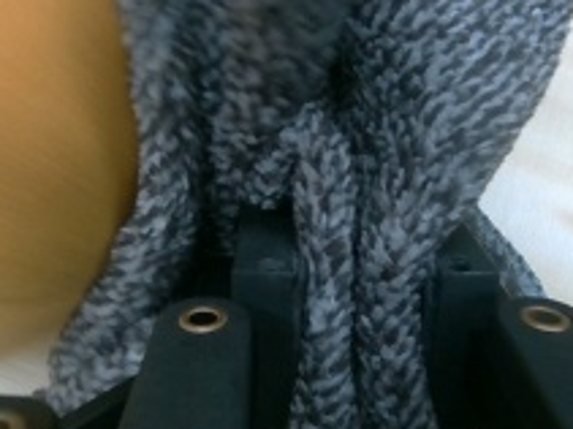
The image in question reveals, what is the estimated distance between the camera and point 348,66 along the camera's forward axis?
0.248ft

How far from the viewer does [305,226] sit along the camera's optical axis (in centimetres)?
7.6

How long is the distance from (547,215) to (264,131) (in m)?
0.117

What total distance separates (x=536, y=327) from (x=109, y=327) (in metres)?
0.058

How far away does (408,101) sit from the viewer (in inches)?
2.87

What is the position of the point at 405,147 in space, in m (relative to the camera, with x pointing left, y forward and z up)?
(-0.015, 0.073, 0.008)

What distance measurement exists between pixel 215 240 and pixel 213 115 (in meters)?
0.020

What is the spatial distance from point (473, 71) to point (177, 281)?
51 mm

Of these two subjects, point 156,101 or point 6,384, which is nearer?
point 156,101

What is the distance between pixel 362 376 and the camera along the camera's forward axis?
0.077 meters

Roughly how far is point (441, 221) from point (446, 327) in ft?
0.044

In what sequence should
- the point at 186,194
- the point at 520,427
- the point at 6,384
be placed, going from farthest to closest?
the point at 6,384, the point at 186,194, the point at 520,427

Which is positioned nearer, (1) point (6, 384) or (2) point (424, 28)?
(2) point (424, 28)

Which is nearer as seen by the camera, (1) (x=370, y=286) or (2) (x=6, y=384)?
(1) (x=370, y=286)

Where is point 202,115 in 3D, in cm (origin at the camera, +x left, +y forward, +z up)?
(1.1, 8.0, 1.4)

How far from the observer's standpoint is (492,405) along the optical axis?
0.230 ft

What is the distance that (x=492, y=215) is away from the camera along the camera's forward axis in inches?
6.46

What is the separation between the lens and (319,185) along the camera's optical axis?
0.076 m

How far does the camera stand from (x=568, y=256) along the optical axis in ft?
0.537

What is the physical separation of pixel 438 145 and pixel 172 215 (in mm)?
38

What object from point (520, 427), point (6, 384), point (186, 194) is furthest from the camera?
point (6, 384)

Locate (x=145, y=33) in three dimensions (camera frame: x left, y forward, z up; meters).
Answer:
(0.018, 0.074, 0.023)

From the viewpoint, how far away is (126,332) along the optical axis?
0.287ft
